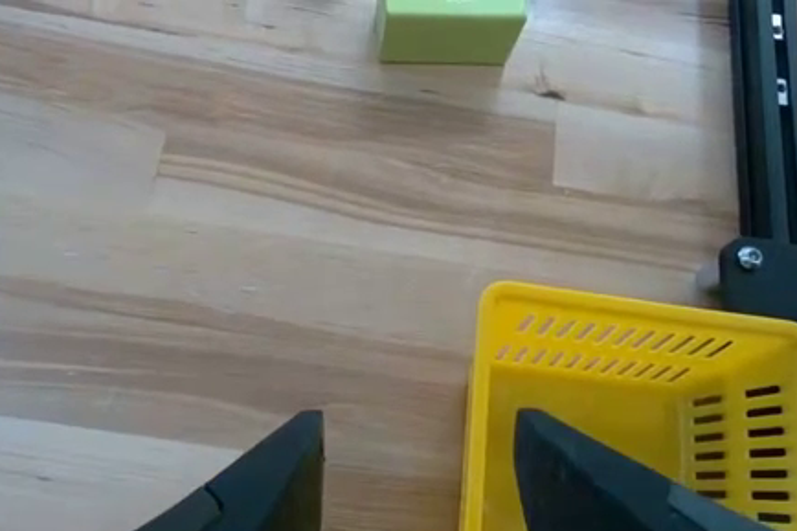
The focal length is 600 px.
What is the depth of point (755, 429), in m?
0.209
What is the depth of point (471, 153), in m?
0.269
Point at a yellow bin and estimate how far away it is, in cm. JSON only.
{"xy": [685, 383], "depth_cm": 23.5}
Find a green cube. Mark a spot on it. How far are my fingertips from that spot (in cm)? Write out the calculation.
Where the fingertips would meet: at (427, 433), depth ≈ 10.9 cm
Green cube: at (434, 30), depth ≈ 25.8 cm
Ahead = object depth - fingertip depth = 25.8 - 10.9 = 14.9 cm
Right of the fingertips ≈ 1.8 cm
Down from the fingertips ≈ -15.0 cm
Distance = sqrt(ahead^2 + right^2 + down^2) = sqrt(14.9^2 + 1.8^2 + (-15.0)^2) = 21.2 cm
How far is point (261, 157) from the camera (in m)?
0.258
